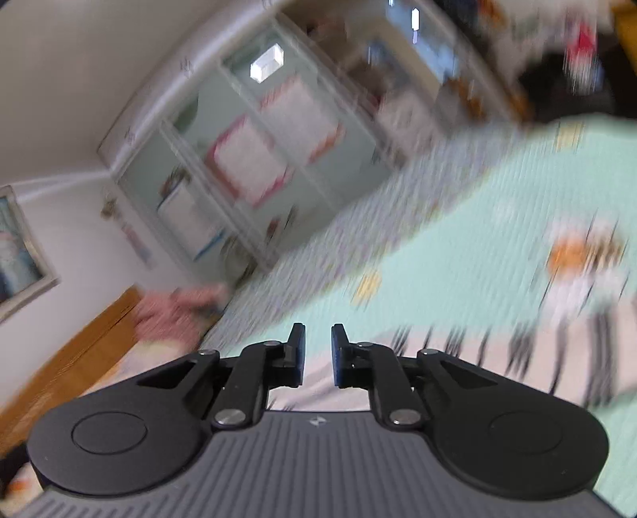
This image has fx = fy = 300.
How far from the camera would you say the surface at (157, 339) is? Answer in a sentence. The surface at (157, 339) sits about 119.0 centimetres away.
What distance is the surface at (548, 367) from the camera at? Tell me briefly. Roughly 19.1 centimetres.
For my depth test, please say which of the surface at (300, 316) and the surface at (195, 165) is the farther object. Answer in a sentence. The surface at (195, 165) is more distant.
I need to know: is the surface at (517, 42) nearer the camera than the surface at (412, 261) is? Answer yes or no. No.
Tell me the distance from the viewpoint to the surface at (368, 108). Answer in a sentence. I'd say 193.9 centimetres.
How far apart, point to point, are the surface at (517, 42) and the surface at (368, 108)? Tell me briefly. Best guess: 128.5 centimetres.
